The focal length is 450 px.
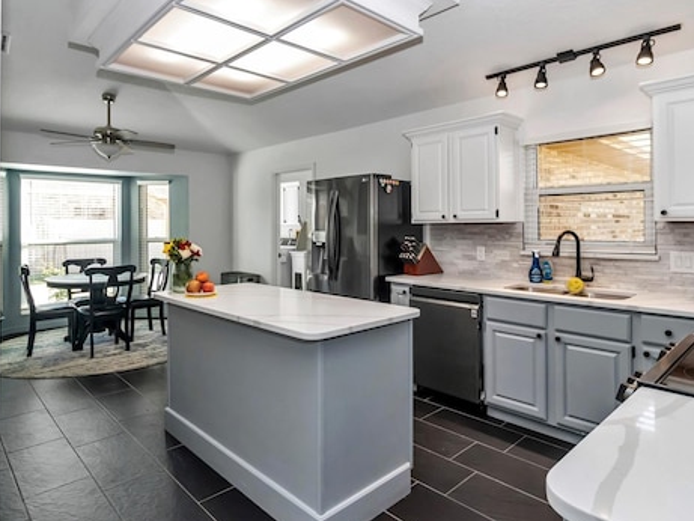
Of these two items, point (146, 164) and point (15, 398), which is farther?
point (146, 164)

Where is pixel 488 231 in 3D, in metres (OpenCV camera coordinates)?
(1.21, -0.26, 3.81)

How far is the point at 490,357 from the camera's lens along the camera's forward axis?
3.18m

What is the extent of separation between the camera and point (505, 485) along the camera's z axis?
2.44 meters

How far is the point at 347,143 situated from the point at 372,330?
3208 millimetres

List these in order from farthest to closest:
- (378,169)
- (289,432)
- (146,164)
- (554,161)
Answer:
(146,164), (378,169), (554,161), (289,432)

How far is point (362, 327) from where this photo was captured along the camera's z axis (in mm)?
2025

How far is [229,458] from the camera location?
8.18 ft

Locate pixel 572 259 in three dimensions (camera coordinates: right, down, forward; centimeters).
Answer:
(170, -1, 337)

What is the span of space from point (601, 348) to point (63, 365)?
4748mm

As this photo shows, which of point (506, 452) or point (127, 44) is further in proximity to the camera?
point (506, 452)

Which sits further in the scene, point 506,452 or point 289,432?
point 506,452

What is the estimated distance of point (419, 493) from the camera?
2392 mm

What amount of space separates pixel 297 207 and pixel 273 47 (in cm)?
344

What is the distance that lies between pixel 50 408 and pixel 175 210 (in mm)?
3606

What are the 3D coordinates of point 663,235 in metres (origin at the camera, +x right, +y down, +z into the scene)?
(2.08, -0.17, 2.94)

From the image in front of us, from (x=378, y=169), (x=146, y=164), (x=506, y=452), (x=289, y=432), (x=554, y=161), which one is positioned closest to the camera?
(x=289, y=432)

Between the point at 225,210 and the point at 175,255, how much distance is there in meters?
3.78

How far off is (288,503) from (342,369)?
0.67 meters

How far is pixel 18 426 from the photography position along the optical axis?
3.17 m

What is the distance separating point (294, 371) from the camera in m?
2.10

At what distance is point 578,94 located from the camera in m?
3.24

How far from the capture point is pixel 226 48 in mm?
2395
